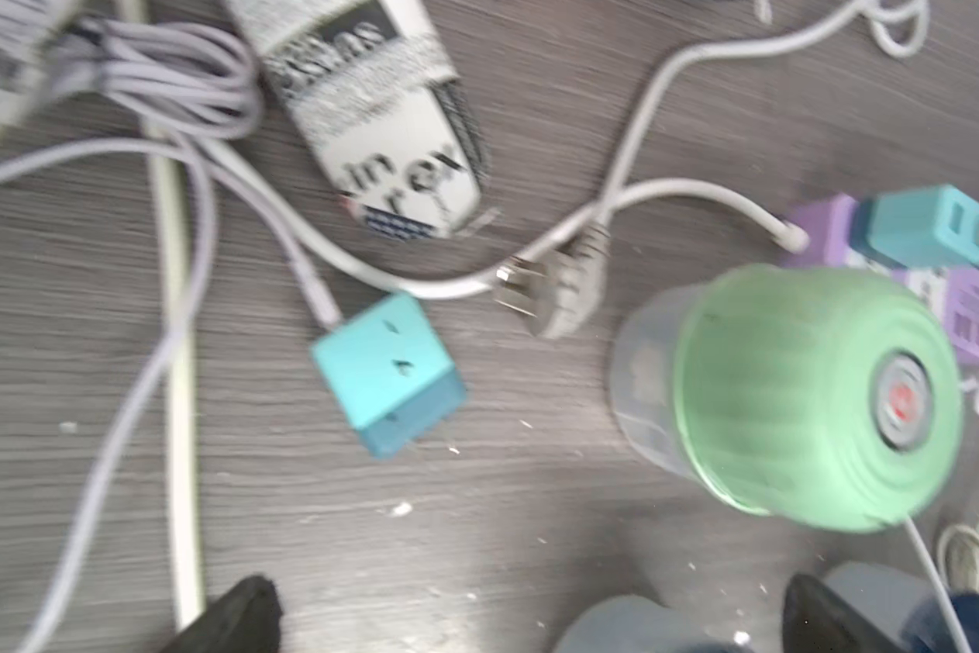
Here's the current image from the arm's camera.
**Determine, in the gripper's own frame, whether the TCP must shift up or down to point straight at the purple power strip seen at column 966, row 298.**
down

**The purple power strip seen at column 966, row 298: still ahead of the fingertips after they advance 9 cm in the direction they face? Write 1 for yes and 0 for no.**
1

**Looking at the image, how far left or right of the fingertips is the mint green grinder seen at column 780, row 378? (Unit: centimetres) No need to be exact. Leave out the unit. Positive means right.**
+8

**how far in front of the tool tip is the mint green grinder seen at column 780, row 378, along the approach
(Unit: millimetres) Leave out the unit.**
66

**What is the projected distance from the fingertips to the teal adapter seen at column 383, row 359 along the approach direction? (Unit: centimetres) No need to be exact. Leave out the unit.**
9

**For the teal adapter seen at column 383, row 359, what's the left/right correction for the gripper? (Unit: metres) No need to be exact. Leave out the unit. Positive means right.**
-0.05

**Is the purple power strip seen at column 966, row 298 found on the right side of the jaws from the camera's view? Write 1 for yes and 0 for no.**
1

